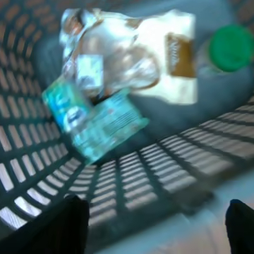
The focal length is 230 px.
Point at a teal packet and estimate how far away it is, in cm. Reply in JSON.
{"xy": [96, 121], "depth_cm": 36.8}
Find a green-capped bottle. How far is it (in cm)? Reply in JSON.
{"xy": [231, 46], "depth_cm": 33.4}
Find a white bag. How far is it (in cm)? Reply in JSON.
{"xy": [141, 52], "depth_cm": 36.6}
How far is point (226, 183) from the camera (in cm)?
17.1
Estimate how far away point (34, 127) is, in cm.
29.2
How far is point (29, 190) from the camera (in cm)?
22.0
